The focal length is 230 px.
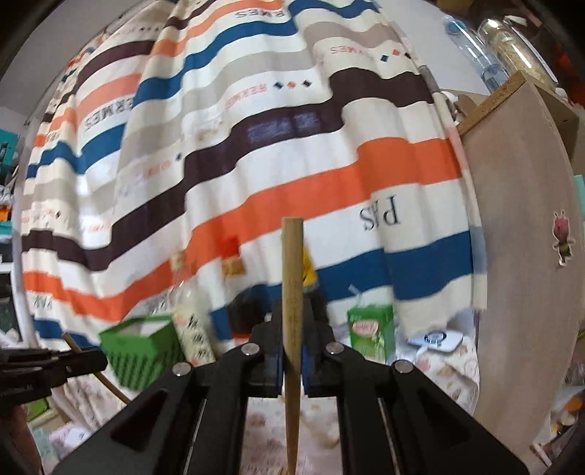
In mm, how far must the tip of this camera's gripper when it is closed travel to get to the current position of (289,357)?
49

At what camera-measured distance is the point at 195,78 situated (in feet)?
1.124

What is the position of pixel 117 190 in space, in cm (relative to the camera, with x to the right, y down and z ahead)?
(-33.3, -10.7, 32.4)

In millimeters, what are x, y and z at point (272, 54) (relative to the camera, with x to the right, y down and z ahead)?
(-34, -363, 307)

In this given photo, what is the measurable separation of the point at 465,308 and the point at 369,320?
158 millimetres

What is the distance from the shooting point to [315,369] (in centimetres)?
7.1

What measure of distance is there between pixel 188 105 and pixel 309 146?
26.2cm

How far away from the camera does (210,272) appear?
0.359 meters

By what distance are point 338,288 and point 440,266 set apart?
0.541 ft

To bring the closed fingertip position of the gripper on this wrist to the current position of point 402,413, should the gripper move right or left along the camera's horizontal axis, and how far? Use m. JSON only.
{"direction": "right", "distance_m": 0.033}

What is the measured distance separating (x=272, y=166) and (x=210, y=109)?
0.195 meters

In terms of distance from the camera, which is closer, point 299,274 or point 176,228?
point 299,274

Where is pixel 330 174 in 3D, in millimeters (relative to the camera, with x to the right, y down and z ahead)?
(62, -113, 333)

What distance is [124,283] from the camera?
0.364 meters

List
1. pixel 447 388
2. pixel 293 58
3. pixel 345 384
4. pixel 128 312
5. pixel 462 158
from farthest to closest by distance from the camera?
pixel 128 312, pixel 293 58, pixel 447 388, pixel 462 158, pixel 345 384

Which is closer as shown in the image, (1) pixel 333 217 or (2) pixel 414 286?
(2) pixel 414 286

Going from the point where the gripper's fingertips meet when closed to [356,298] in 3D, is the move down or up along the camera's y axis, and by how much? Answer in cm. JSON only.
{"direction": "down", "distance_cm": 4.9}

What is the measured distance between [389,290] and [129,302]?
520 mm

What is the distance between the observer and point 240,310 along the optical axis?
1.093ft

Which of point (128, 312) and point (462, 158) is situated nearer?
point (462, 158)

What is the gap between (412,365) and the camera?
0.065 metres

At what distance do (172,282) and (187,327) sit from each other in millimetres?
144

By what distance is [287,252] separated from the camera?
7.6 cm

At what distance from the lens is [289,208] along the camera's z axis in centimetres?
33.2

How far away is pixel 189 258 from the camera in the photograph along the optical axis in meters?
0.381

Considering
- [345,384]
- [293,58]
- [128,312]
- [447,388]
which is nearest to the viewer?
[345,384]

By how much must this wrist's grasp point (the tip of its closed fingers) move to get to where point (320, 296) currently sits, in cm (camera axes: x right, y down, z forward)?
(4.2, 3.6, 18.6)
